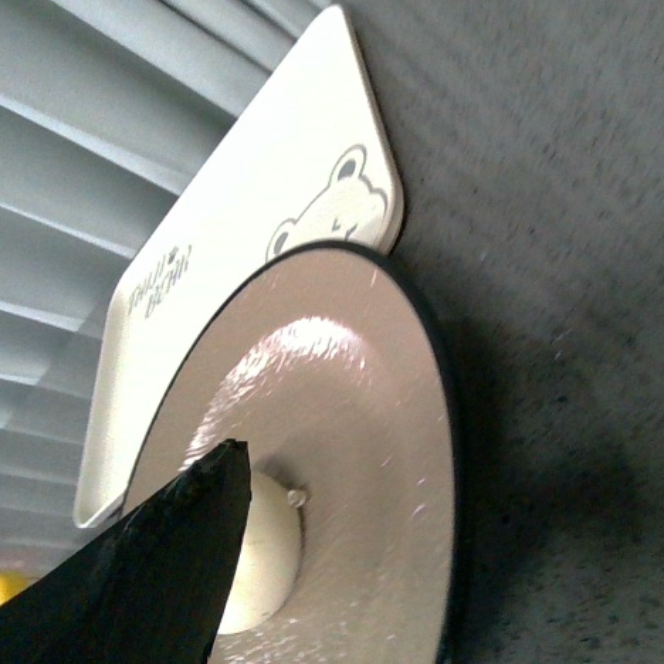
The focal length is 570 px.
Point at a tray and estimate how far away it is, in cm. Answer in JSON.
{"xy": [249, 253], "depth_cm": 38.2}
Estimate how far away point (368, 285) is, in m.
0.191
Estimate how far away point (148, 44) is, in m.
0.451
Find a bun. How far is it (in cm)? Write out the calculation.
Position in the image: (266, 563)
Endpoints: (253, 627), (282, 485)
Span in pixels = sqrt((282 - 253)**2 + (627 - 485)**2) = 145 px
Real span ~ 5.0 cm
Distance from the camera = focal length * real span / span in pixels = 570 * 5.0 / 145 = 19.7 cm
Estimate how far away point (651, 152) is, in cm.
18.2
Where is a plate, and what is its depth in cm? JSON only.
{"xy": [346, 410], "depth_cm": 21.4}
